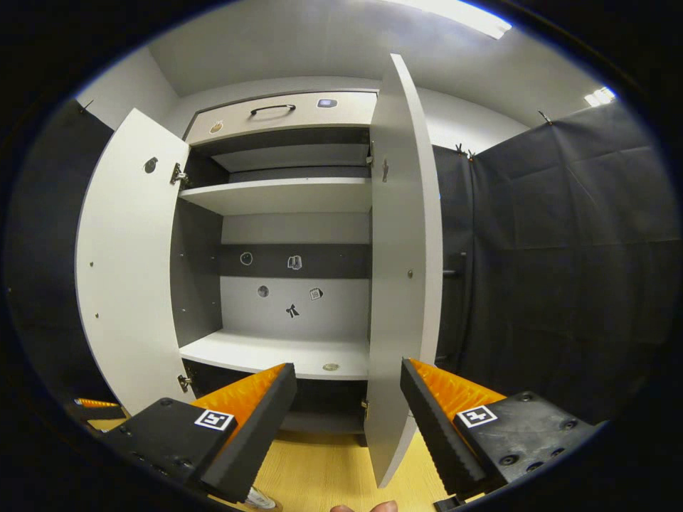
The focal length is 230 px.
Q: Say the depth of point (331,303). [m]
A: 0.705m
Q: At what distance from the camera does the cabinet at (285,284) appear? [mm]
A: 708mm
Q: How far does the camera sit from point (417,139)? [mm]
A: 164mm
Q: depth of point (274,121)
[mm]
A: 428mm
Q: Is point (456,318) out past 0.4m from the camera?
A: Yes
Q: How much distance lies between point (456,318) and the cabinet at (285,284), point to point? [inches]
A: 31.9in
